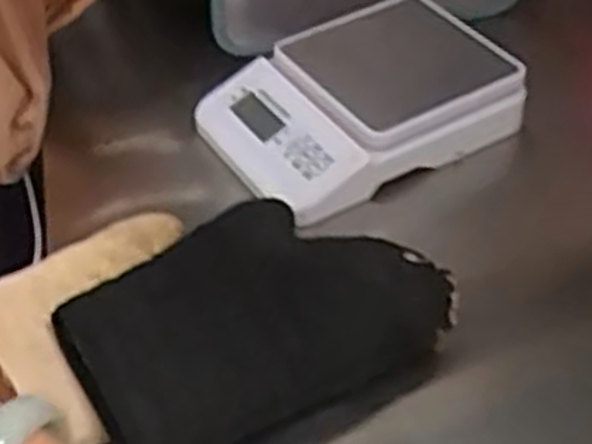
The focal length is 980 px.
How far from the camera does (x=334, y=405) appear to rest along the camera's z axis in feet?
1.896

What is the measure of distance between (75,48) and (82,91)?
0.174 ft

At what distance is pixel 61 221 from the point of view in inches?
34.68

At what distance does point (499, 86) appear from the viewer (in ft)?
2.404

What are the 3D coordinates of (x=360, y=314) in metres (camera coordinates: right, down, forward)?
(0.040, 0.056, 0.596)

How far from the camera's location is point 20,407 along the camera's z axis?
11.96 inches

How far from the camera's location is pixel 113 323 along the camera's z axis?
57.1 cm

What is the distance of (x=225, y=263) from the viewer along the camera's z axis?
0.604 meters

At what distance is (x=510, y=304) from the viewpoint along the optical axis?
1139mm

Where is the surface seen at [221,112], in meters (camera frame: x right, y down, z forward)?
(-0.058, -0.086, 0.770)

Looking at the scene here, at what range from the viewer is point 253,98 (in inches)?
30.17

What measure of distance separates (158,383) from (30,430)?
0.864ft

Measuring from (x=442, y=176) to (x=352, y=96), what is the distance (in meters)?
0.092

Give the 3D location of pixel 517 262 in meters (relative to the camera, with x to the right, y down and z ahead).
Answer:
(0.255, 0.046, 1.124)

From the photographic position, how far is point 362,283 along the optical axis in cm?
60.5

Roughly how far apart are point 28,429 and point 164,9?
2.492 ft
